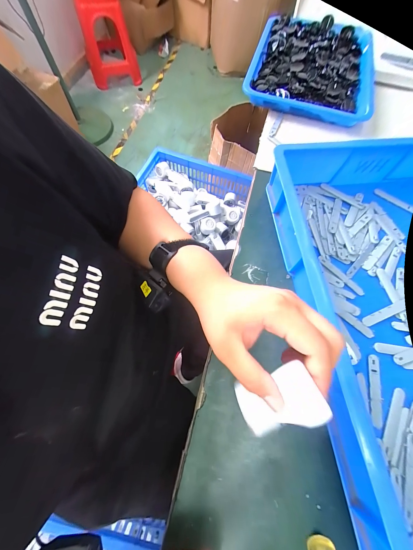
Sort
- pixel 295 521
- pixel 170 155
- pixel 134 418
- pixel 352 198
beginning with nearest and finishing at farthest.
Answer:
pixel 295 521 < pixel 134 418 < pixel 352 198 < pixel 170 155

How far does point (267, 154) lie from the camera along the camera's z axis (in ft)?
1.710

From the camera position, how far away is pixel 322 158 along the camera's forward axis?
0.378 meters

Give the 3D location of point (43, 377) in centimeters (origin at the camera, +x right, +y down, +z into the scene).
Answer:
(-14.7, 9.3, 18.4)

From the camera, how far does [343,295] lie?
1.136 feet

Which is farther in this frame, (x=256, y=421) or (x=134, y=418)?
(x=134, y=418)

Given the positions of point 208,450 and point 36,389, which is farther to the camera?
point 208,450

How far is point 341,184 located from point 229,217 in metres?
0.483

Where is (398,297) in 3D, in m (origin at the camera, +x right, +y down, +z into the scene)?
(0.327, 0.038, 0.347)

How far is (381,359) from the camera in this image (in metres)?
0.313

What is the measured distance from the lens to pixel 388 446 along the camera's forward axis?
27.0cm

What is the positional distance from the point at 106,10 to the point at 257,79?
4.568 ft

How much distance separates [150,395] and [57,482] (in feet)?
0.523

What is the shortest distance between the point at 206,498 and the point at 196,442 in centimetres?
5.9

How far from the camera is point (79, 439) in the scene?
8.99 inches

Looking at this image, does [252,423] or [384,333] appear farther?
[384,333]

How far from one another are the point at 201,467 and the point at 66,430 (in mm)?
170

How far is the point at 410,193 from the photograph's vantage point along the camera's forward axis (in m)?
0.424

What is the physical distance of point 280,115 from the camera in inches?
20.31

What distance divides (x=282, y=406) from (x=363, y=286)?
29.6 centimetres

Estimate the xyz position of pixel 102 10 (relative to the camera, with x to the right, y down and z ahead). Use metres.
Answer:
(-0.619, -1.574, 1.212)

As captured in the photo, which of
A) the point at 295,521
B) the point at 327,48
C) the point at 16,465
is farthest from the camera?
the point at 327,48

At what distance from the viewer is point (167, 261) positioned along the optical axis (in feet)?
0.849
